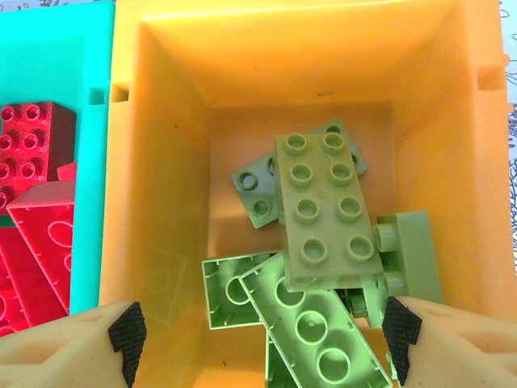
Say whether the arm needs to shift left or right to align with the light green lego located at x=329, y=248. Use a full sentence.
For alignment with the light green lego located at x=329, y=248, the direction of travel is right.
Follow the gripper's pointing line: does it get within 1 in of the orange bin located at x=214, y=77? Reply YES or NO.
NO
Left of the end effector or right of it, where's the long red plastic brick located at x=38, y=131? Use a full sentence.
In this image, the long red plastic brick located at x=38, y=131 sits on the gripper's left.
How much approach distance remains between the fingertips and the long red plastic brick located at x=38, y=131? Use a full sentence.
Measured along the approach axis, the fingertips are short of the long red plastic brick located at x=38, y=131 by 4.1 in.
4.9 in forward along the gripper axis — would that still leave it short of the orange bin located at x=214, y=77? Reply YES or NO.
NO
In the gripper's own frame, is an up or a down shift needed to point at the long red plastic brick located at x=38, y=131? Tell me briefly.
Move up.
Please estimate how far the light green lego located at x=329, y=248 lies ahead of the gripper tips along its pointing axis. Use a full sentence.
Ignoring sideways offset, the light green lego located at x=329, y=248 is ahead of the fingertips along the tool axis by 0.9 in.
